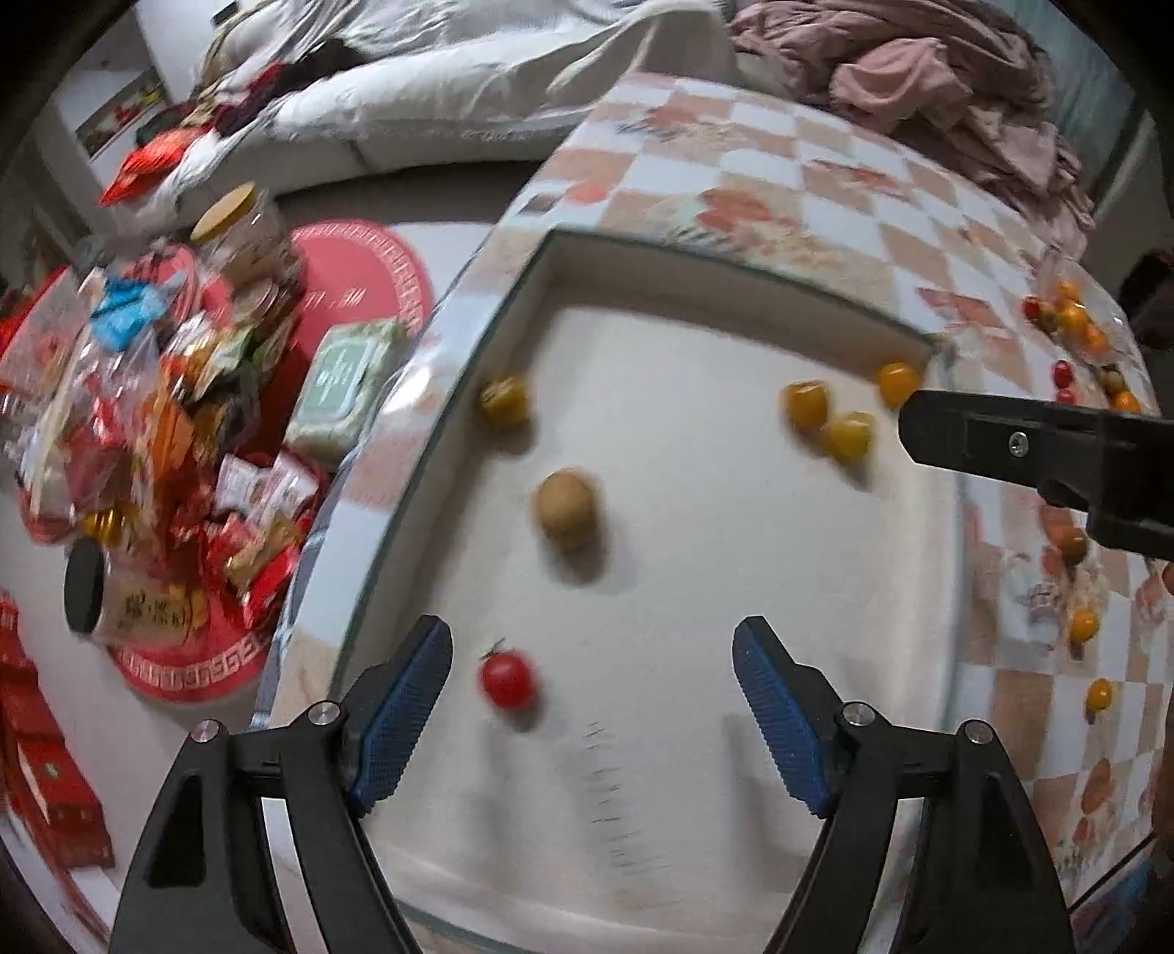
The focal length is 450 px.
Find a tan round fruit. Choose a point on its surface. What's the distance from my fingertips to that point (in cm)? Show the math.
Where the fingertips would meet: at (590, 619), depth ≈ 13.1 cm
Tan round fruit: at (564, 498), depth ≈ 15.3 cm
Forward = object depth - fingertip depth = 15.3 - 13.1 = 2.2 cm
Right of the fingertips ≈ -0.9 cm
Down from the fingertips ≈ -3.6 cm
Straight-line distance = √(forward² + right² + down²) = √(2.2² + (-0.9)² + (-3.6)²) = 4.3 cm
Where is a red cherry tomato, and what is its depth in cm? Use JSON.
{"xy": [507, 674], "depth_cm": 13.9}
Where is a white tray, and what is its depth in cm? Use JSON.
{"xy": [633, 820], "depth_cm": 13.3}
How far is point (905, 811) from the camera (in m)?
0.107
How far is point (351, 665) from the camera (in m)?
0.130
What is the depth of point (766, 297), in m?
0.195
